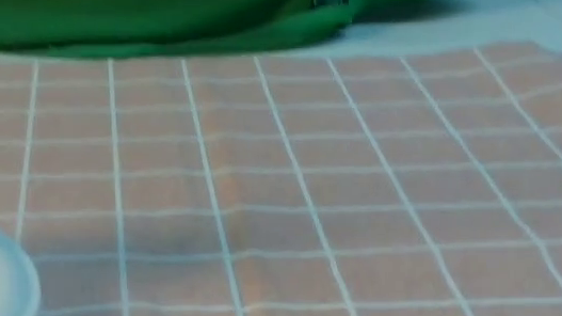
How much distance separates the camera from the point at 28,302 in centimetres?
34.7 centimeters
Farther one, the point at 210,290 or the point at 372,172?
The point at 372,172
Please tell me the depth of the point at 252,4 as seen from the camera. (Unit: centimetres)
64.4 centimeters
